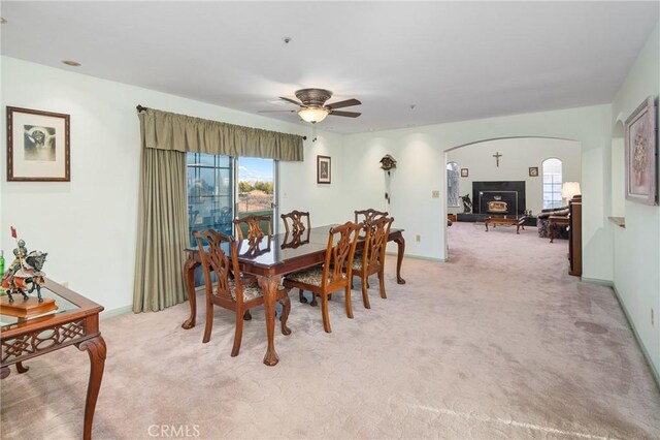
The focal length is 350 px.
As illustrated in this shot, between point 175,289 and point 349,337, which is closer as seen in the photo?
point 349,337

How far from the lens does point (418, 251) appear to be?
6281 millimetres

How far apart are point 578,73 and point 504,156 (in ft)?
31.1

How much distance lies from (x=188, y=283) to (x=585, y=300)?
4.22m

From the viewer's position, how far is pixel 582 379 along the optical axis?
2318 mm

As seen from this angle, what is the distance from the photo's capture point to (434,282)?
4730 mm

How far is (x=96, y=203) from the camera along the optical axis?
11.3 feet

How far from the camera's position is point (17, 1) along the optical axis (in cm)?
206

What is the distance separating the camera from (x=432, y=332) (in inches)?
122

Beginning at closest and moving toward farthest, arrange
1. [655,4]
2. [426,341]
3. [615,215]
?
[655,4] < [426,341] < [615,215]

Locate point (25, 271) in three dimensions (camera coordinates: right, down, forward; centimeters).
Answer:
(-146, 24, 168)

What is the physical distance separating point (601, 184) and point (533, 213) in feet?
25.4

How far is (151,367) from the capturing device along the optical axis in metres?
2.52

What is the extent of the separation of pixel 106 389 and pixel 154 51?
8.09 feet

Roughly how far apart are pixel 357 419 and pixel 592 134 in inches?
187

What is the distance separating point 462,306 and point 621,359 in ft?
4.61

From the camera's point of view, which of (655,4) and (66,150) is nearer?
(655,4)

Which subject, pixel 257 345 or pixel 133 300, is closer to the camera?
pixel 257 345

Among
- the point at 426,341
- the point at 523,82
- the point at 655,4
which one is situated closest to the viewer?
the point at 655,4

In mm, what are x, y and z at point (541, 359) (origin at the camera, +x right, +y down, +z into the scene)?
(1561, 1029, 2588)

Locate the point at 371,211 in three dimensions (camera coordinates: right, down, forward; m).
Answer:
(0.57, -0.12, 4.81)

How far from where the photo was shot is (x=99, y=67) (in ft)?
10.2

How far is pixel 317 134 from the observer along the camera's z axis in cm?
628
